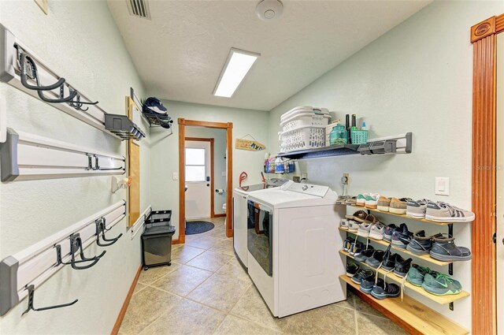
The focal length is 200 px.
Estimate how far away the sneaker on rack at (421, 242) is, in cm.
133.5
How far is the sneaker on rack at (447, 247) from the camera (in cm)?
123.1
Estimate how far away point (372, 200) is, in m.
1.634
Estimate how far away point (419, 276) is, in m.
1.421
